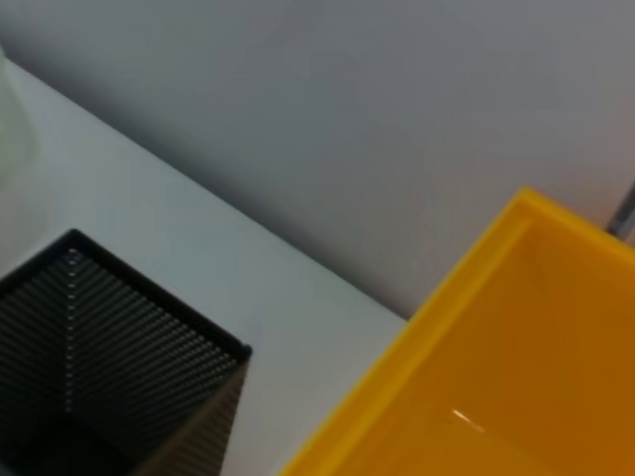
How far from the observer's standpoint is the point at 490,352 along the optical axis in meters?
0.377

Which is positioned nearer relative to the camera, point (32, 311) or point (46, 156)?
point (32, 311)

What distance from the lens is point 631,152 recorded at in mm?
340

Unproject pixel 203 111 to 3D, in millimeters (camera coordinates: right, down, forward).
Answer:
(-56, -63, 459)

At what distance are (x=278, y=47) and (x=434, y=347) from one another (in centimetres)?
17.7

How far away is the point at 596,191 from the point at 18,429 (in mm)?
231

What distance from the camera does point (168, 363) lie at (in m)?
0.292

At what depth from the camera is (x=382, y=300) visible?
17.60 inches

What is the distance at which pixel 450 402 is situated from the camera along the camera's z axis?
39.2 cm

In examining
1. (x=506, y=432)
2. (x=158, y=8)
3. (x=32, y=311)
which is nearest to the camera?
(x=32, y=311)

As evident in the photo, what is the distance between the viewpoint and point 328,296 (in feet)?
1.423

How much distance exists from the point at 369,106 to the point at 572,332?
0.128 m

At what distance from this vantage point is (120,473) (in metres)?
0.341

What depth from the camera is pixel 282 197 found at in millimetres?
457

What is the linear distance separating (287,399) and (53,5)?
9.69 inches

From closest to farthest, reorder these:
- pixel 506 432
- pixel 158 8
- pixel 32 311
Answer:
1. pixel 32 311
2. pixel 506 432
3. pixel 158 8

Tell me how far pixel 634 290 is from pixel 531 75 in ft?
0.289

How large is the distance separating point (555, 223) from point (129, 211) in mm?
209

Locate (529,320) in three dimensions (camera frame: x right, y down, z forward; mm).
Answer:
(84, 33, 361)

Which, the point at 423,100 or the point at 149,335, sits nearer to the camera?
the point at 149,335

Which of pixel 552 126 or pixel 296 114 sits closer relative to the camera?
pixel 552 126

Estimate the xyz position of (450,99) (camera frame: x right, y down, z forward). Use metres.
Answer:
(0.053, -0.055, 0.371)

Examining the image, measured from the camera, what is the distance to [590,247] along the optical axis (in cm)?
33.4
